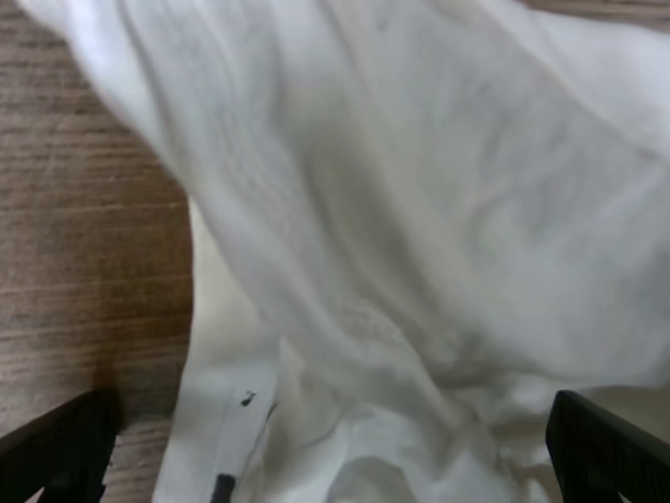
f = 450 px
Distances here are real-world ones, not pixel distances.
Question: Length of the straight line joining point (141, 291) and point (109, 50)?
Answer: 4.5 centimetres

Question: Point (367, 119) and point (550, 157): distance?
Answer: 4.6 centimetres

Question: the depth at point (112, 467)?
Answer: 10.2 centimetres

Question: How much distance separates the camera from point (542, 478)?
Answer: 11.0 centimetres

